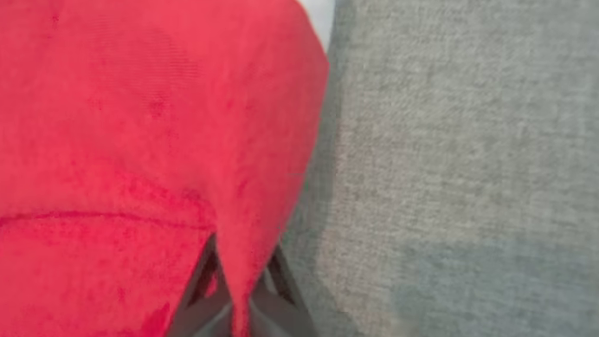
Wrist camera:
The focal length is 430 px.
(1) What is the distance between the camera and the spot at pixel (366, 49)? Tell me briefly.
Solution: 0.118 meters.
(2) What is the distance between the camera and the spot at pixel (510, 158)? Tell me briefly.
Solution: 0.104 meters.
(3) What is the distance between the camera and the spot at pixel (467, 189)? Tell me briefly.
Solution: 0.104 meters.
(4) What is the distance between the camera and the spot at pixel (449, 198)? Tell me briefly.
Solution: 0.104 meters.
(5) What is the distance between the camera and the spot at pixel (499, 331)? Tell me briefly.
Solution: 0.096 meters.
